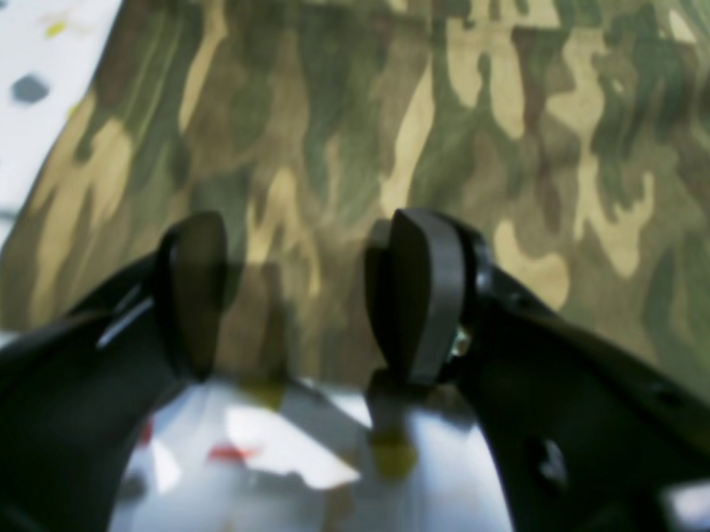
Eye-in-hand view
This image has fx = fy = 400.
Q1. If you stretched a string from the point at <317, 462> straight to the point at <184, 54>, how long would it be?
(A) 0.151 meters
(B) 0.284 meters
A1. A

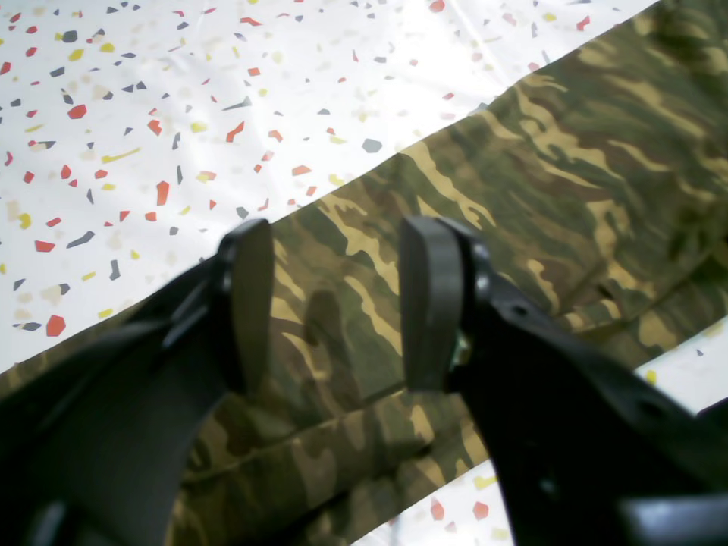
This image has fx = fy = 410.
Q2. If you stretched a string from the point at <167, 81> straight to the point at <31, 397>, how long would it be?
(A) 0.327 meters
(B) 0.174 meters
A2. A

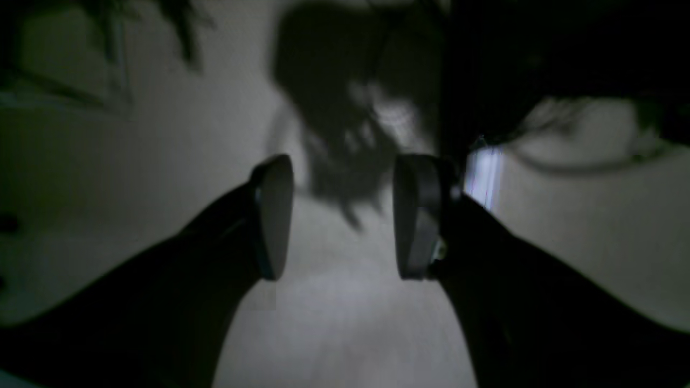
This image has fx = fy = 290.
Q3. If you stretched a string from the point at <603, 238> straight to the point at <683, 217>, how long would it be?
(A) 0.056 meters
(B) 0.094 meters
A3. A

